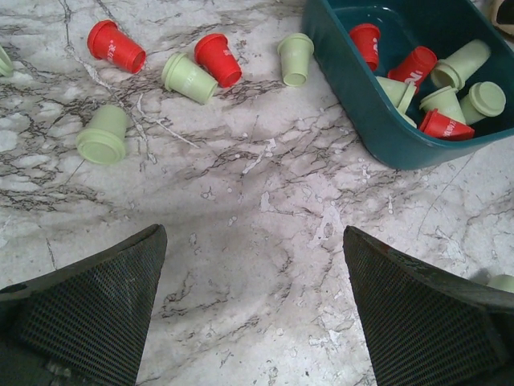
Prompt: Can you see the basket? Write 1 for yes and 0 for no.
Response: 1

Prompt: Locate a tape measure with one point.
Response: I don't see the tape measure anywhere in the frame.

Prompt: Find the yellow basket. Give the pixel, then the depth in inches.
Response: I can't find the yellow basket in this picture.

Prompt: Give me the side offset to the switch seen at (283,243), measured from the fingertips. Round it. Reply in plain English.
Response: This image doesn't seem to have a switch in it.

